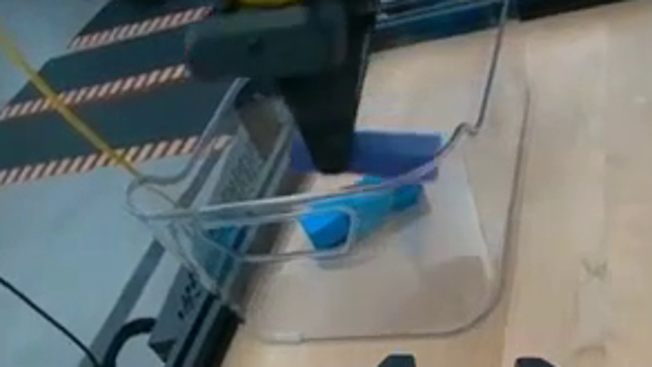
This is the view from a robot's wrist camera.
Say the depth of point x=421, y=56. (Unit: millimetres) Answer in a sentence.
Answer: The estimated depth of point x=421, y=56 from the camera is 576 millimetres.
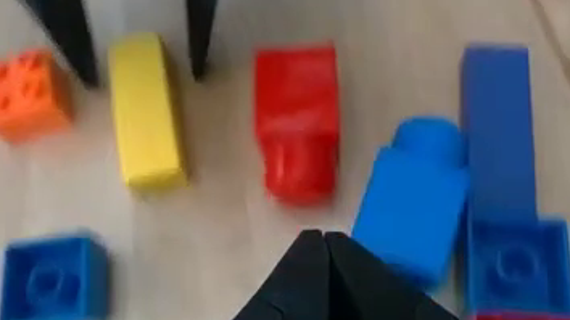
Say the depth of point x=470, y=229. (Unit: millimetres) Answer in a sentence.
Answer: The estimated depth of point x=470, y=229 from the camera is 174 millimetres.
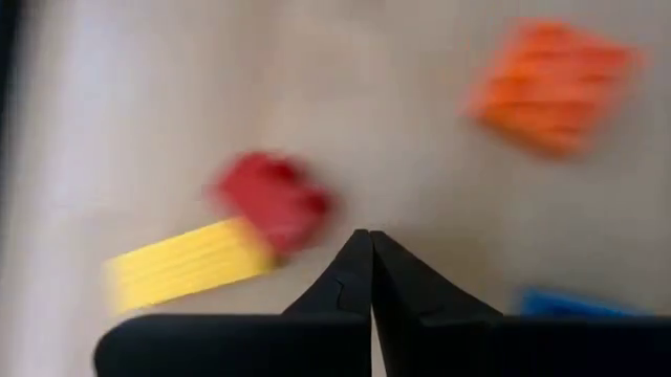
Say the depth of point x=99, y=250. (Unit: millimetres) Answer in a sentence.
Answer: The estimated depth of point x=99, y=250 from the camera is 163 millimetres.
